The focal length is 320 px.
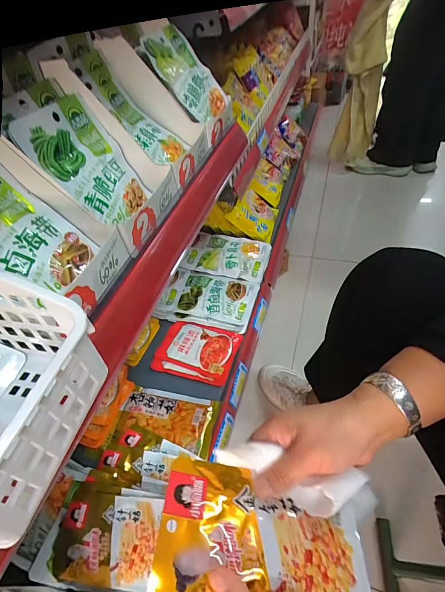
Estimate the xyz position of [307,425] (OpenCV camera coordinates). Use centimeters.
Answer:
(7.1, 10.9, 27.3)

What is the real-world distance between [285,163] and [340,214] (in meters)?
0.542

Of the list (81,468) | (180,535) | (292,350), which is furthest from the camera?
(292,350)

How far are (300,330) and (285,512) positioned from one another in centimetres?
71.0

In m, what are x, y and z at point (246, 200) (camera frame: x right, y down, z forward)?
(0.066, -0.268, 0.904)

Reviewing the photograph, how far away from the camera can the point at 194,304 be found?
0.749 meters

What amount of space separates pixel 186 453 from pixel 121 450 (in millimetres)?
110

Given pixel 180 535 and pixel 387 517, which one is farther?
pixel 387 517

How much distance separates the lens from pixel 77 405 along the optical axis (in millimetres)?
190

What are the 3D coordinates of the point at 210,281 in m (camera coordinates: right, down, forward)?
(-0.029, -0.034, 0.794)

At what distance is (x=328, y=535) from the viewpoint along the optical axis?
25.8 centimetres

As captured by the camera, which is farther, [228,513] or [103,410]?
[103,410]

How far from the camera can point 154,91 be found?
16.89 inches

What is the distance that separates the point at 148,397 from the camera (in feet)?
2.052

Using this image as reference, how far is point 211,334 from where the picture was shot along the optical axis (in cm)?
72.0

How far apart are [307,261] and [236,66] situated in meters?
0.585

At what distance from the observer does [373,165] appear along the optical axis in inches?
52.99

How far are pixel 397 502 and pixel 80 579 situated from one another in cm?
54.5

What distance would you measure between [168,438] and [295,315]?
1.789 feet

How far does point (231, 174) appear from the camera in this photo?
0.641 metres

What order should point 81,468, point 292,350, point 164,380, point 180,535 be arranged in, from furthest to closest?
point 292,350
point 164,380
point 81,468
point 180,535

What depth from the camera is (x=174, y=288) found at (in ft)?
2.578
